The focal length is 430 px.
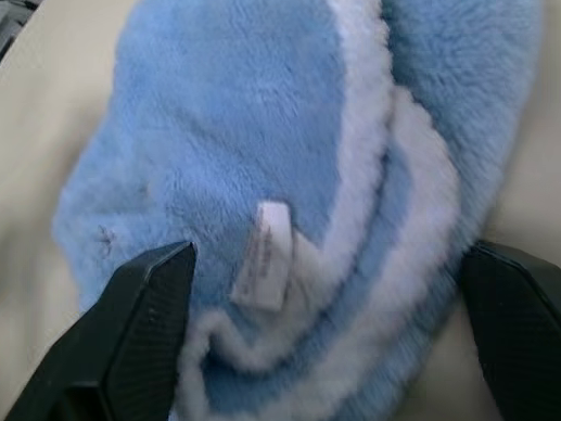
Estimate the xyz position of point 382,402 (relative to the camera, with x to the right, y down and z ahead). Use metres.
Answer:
(0.020, 0.038, 0.083)

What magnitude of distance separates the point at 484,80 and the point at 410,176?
26mm

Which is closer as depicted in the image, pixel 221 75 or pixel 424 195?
pixel 424 195

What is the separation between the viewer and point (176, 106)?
127 mm

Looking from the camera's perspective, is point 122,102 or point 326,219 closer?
point 326,219

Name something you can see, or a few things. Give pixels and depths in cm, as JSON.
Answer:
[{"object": "small white tag", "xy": [264, 253], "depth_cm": 9.1}]

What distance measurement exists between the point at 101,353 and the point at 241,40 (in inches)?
3.30

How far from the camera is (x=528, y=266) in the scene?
0.235ft

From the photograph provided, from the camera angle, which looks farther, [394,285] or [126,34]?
[126,34]

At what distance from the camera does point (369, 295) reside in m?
0.083

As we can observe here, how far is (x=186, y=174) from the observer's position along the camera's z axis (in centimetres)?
11.4

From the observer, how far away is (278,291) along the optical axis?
0.088 metres

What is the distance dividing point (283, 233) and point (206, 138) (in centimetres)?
4.1

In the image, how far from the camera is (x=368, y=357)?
0.083m

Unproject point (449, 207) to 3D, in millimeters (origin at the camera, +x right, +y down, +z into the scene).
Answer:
(32, 0, 80)

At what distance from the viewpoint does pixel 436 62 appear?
0.090m

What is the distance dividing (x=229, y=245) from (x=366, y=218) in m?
0.034

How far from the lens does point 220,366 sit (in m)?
0.088
